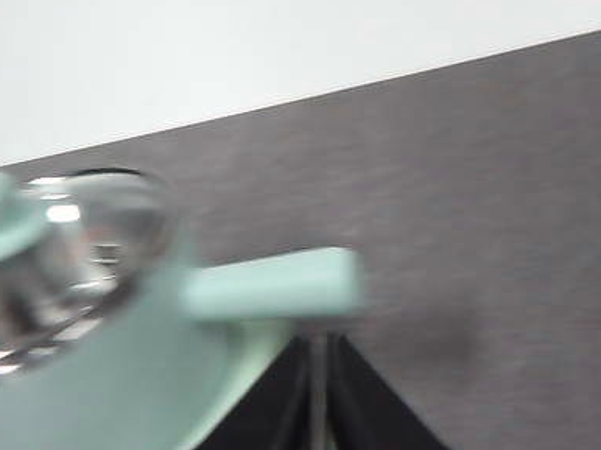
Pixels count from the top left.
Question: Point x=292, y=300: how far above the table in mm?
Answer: 112 mm

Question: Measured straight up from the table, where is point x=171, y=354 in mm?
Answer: 100 mm

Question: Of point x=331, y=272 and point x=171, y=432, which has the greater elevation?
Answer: point x=331, y=272

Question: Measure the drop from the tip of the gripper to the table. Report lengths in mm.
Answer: 217 mm

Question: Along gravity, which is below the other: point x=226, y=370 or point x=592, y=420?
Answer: point x=592, y=420

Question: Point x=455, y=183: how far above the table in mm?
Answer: 0 mm

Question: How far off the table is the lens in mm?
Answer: 302 mm

